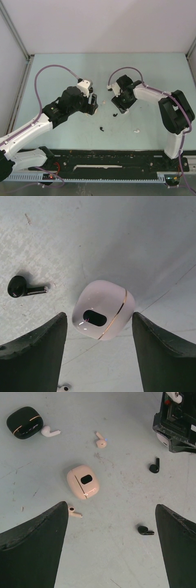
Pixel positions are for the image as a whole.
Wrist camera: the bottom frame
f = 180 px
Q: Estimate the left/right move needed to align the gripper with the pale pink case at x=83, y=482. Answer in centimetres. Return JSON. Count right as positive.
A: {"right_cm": -4}
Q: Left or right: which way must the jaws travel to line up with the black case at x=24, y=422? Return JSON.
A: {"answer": "left"}
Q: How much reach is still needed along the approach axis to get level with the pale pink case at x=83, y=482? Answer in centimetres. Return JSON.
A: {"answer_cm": 11}
